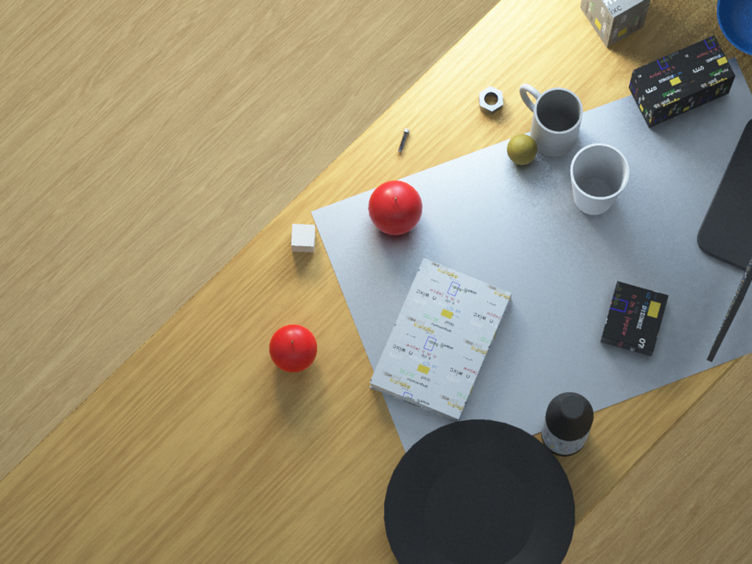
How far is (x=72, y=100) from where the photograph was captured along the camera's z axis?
461.2 centimetres

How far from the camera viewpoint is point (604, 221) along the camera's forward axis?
3.749 meters

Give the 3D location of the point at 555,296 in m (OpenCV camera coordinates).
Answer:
(0.247, 0.020, 3.720)

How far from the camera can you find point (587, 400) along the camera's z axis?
3.559 meters

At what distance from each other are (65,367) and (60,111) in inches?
17.68

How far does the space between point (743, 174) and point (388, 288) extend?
1.705 feet

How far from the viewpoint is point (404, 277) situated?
12.229 ft

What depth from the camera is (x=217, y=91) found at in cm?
461.7

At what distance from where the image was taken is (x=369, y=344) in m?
3.702

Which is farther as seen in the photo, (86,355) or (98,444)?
(86,355)

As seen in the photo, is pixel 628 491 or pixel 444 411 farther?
pixel 628 491

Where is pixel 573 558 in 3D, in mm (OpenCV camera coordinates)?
(323, 451, 4401)

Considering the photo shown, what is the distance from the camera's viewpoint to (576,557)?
4402 millimetres

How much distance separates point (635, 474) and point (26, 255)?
1.081m

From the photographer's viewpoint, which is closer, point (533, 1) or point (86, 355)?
point (533, 1)

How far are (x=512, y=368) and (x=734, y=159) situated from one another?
0.430 meters

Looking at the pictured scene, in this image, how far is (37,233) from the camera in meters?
4.549
